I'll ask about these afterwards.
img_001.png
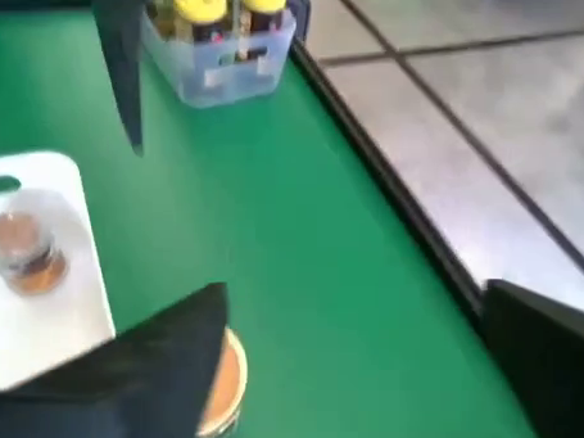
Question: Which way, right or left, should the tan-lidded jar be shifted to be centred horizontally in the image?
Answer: right

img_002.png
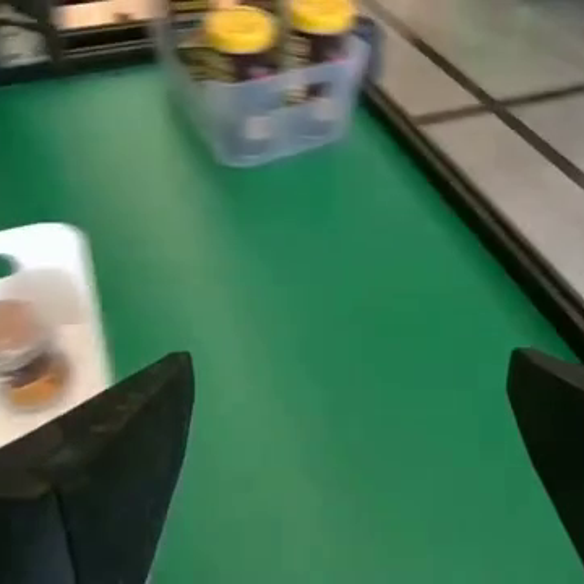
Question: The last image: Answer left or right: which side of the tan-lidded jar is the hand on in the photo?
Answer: right

